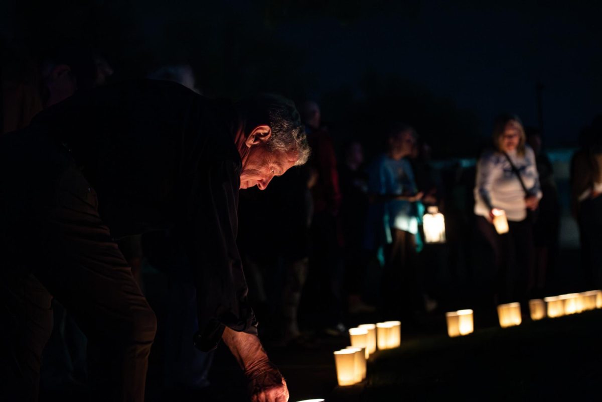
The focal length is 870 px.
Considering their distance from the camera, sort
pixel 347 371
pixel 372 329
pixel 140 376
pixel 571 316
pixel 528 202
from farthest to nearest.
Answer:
pixel 528 202, pixel 571 316, pixel 372 329, pixel 347 371, pixel 140 376

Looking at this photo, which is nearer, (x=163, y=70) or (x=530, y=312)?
(x=163, y=70)

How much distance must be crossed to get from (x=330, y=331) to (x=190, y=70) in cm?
307

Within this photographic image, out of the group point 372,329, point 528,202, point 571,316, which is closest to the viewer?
point 372,329

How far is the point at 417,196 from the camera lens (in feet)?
26.6

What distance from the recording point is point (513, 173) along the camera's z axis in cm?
859

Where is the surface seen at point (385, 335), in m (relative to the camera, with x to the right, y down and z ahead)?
(0.60, 0.95, 6.11)

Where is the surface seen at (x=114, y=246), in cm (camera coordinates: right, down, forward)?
(-58, 14, 267)

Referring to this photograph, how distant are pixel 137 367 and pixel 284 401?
484mm

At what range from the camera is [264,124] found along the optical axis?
9.46 feet

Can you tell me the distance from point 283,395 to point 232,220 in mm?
585

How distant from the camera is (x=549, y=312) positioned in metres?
7.47

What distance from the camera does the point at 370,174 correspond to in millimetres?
8305

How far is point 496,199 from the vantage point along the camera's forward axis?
8.62m

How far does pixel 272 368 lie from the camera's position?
2.77 m

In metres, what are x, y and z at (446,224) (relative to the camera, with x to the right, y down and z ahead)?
(1.91, 0.31, 11.35)

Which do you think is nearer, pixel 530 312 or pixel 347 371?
pixel 347 371

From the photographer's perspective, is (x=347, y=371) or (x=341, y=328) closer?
(x=347, y=371)

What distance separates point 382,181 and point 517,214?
56.6 inches

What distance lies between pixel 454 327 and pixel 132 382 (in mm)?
4351

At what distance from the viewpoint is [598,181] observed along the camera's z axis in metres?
9.46

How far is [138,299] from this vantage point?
268cm

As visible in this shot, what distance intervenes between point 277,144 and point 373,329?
123 inches
